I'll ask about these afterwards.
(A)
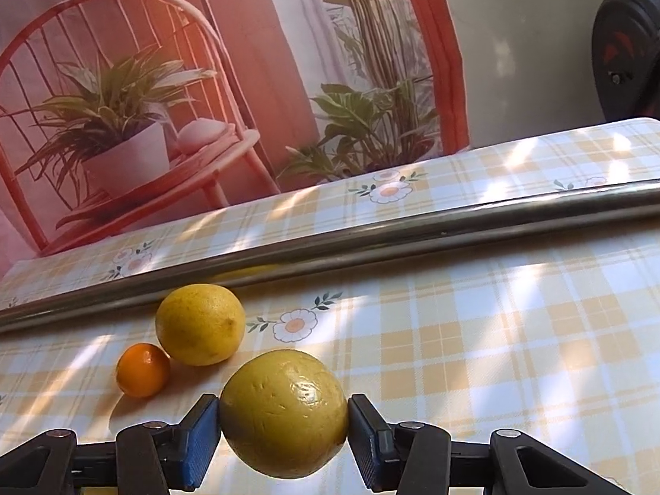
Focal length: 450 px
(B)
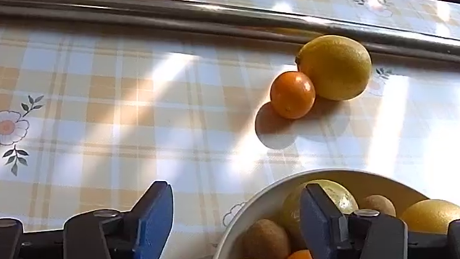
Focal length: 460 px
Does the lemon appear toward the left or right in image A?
left

